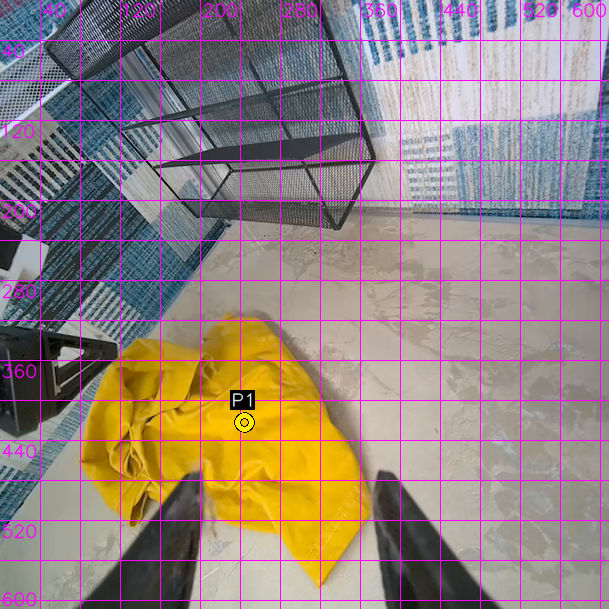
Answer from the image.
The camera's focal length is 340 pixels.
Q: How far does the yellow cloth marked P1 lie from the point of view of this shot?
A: 39.3 cm.
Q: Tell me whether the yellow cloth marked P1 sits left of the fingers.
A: Yes.
